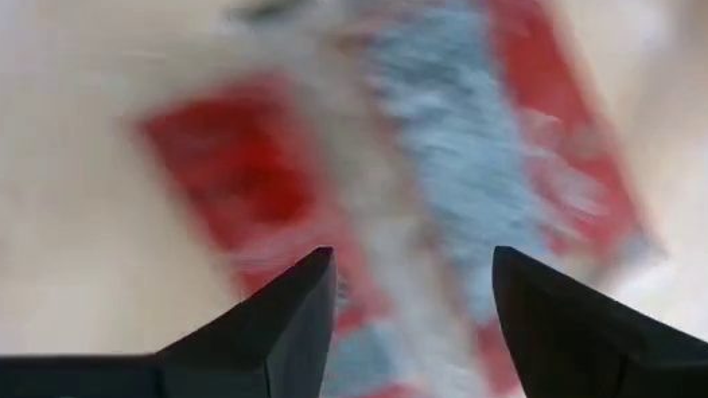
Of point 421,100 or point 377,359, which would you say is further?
point 377,359

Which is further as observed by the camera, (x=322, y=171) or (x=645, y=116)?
(x=645, y=116)

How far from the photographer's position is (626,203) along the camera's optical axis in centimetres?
20.3

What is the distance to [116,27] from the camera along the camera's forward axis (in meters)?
0.117

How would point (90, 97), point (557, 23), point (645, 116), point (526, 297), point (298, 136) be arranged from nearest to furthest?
point (526, 297) < point (90, 97) < point (298, 136) < point (557, 23) < point (645, 116)

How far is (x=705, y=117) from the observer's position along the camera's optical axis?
0.208m

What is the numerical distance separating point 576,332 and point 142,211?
117mm

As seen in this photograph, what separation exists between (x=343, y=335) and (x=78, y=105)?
0.371 feet

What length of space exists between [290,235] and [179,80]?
0.192ft

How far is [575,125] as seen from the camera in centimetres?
17.9

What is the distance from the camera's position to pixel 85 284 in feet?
0.427

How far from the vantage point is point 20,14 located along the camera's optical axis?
0.359 feet

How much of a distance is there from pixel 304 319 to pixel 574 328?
0.147 feet

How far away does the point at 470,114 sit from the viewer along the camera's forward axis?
160 millimetres

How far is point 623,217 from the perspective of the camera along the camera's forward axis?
0.672 feet

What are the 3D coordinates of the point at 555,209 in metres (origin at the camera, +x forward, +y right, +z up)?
(0.188, 0.089, -0.004)

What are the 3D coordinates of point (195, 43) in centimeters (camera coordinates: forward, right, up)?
(12.4, -4.4, 4.4)

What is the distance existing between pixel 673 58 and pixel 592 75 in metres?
0.050

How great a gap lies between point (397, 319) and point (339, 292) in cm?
2.9

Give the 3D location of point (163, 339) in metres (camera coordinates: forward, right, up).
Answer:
(0.142, -0.060, -0.044)

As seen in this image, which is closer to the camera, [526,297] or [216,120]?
[526,297]

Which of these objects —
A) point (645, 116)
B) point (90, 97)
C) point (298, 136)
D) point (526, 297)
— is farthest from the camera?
point (645, 116)

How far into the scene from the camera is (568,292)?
0.253 ft
